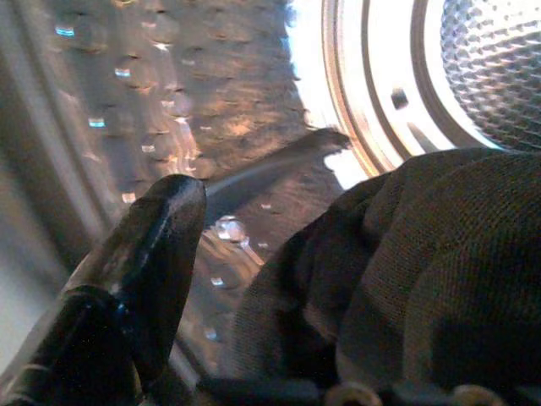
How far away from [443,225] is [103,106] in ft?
0.726

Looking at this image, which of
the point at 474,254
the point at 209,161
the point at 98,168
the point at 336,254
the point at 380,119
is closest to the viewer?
the point at 474,254

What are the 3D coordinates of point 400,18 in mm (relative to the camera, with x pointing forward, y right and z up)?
(402, 152, 212)

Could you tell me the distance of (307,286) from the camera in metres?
0.108

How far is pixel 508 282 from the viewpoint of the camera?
0.058 metres

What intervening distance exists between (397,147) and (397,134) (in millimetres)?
17

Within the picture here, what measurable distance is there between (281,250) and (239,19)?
28.0 centimetres

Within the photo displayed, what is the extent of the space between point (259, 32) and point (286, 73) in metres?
0.065

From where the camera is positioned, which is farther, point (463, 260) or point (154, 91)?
point (154, 91)

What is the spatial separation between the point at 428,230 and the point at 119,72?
0.230m

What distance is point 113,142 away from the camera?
227 mm

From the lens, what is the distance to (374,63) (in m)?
0.424

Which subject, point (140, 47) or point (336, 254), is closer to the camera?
point (336, 254)

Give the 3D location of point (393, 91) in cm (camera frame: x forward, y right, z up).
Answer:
(43.9, 15.7, 13.6)

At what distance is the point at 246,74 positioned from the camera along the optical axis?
1.208 feet

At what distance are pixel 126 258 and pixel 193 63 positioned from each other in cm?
27.3

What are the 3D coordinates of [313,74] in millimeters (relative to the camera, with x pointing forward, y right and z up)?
(428, 53, 155)

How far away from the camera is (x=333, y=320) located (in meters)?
0.100

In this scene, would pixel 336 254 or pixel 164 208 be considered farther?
pixel 336 254

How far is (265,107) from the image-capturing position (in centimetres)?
39.9

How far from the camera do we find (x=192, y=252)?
93 mm

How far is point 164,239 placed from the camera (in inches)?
2.77

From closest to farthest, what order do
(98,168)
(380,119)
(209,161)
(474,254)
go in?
1. (474,254)
2. (98,168)
3. (209,161)
4. (380,119)
